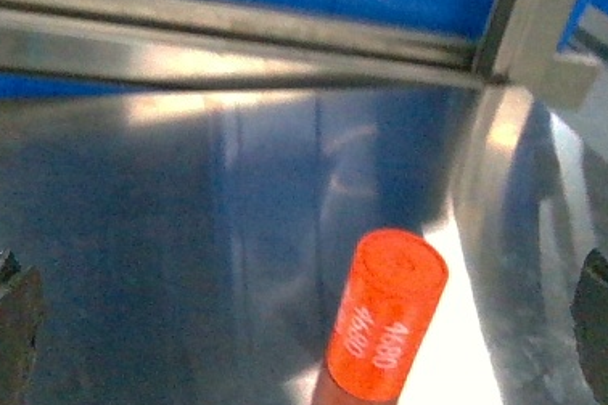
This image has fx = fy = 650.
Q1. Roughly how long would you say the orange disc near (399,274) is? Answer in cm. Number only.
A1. 9.3

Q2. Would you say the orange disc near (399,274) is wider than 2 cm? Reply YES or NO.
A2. YES

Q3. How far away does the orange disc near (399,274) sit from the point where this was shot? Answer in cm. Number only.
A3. 31.6

